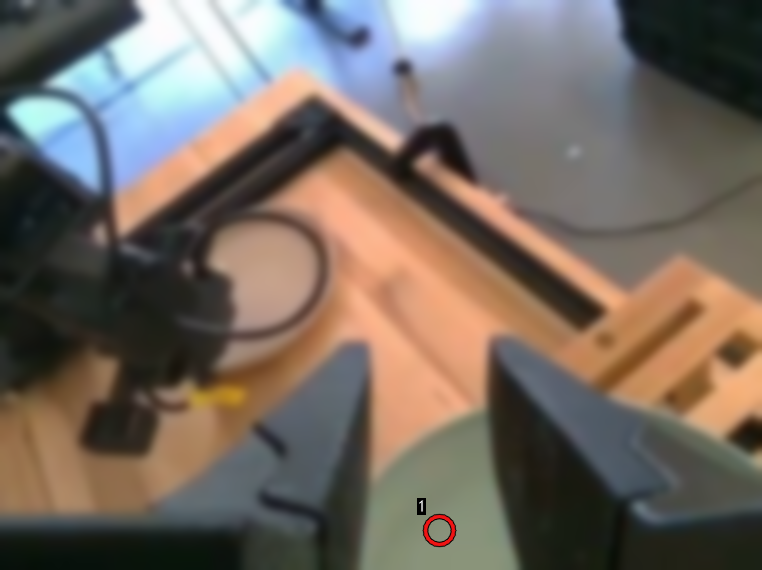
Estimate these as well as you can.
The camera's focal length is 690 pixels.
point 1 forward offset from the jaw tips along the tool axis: 12.5 centimetres
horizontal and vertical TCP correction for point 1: right 2.1 centimetres / down 14.8 centimetres
